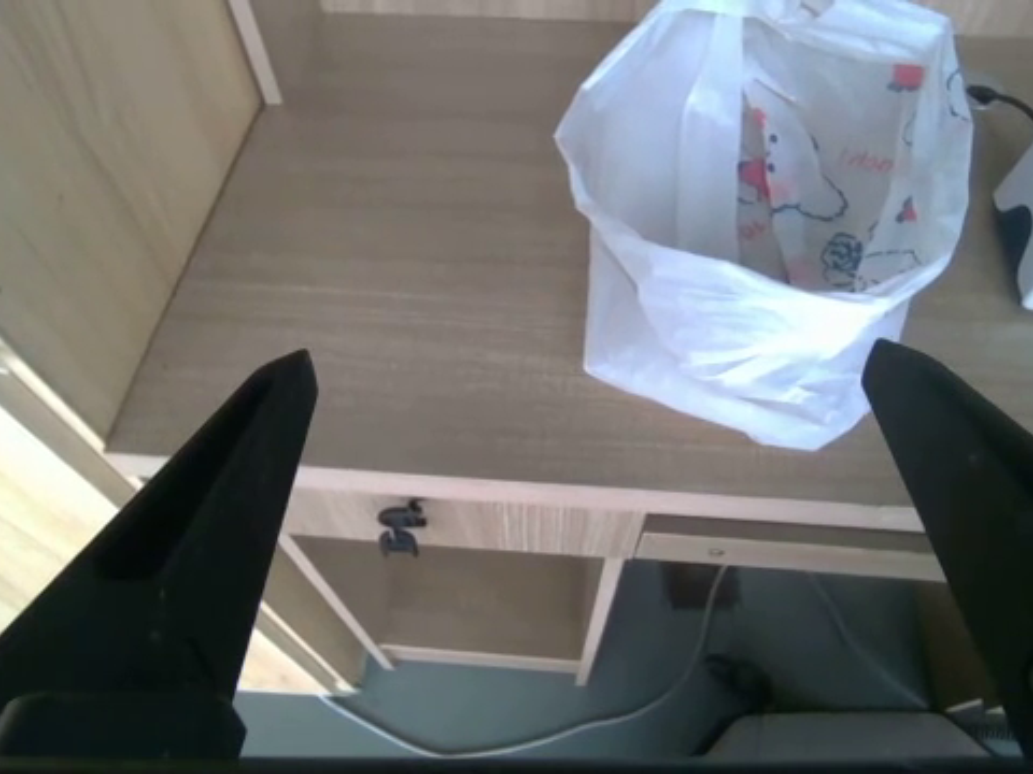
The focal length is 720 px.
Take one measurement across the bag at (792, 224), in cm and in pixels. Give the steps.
Physical span ≈ 19.0 cm
Edge pixels: (592, 224), (960, 224)
Span in pixels = 960 - 592 = 368 px
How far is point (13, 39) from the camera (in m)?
0.320
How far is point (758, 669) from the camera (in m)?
0.978
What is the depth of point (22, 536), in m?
0.488
